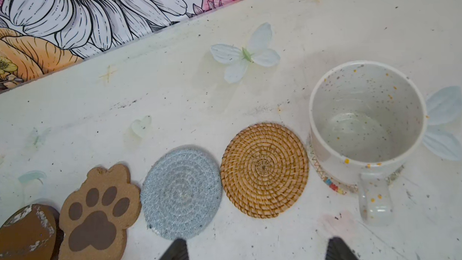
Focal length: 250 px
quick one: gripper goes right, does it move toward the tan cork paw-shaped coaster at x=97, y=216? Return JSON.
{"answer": false}
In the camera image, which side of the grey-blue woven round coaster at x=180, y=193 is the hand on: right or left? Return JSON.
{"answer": "right"}
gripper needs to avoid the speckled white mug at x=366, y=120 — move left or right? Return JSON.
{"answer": "left"}
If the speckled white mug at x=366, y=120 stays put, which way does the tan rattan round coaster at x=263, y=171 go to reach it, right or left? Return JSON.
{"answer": "right"}
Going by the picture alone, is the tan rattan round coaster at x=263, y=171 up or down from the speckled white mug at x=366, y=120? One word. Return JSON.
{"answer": "down"}
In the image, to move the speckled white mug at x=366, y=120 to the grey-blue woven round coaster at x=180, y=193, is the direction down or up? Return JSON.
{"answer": "down"}
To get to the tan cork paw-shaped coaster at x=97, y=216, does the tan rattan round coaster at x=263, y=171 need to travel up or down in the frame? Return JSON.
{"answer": "down"}
